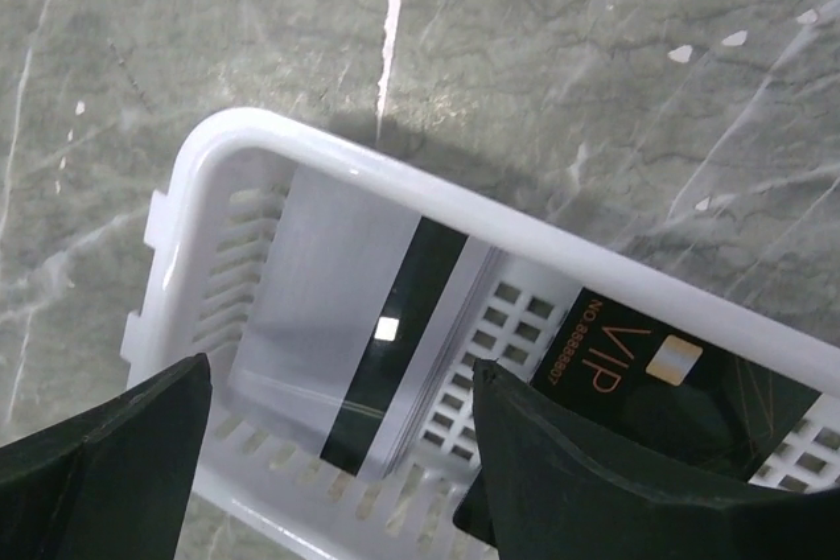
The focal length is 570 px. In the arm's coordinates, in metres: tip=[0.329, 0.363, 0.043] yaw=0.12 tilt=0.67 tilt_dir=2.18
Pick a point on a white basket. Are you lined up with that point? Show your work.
White basket: at (374, 531)
Going straight down, the gripper lands at: (358, 348)
Gap right in the image ≈ 0.010 m
Gap up in the image ≈ -0.049 m
Image right, in the arm's axes = (cos(yaw), sin(yaw)) = (cos(0.12), sin(0.12)) = (0.993, 0.120)
Image up, in the arm's axes = (-sin(yaw), cos(yaw)) = (-0.120, 0.993)
Move = gap right · image right + gap up · image up = 0.010 · (0.993, 0.120) + (-0.049) · (-0.120, 0.993) = (0.016, -0.047) m
New position = tip + move = (0.329, 0.363) + (0.016, -0.047) = (0.345, 0.316) m
Distance to move = √(0.016² + (-0.047)²) = 0.050 m
Lined up (within 0.02 m)? 0.050 ≥ 0.02, so no
